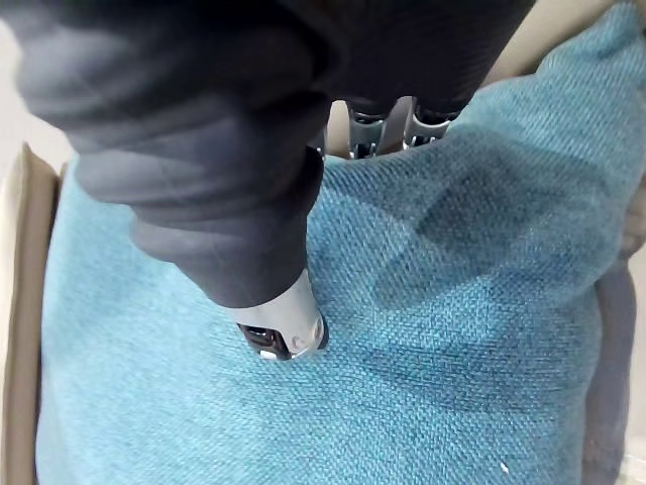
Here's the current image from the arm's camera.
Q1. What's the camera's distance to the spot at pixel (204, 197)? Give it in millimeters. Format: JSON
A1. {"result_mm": 55}

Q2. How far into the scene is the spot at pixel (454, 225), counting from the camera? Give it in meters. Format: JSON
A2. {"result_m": 0.131}

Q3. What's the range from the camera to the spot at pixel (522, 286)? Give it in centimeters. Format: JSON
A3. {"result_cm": 12.5}

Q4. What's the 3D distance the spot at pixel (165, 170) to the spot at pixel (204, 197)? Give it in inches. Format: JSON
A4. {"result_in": 0.3}

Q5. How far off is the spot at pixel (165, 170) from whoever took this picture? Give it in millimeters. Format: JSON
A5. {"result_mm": 50}

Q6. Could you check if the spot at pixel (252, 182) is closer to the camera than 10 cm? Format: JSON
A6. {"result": true}

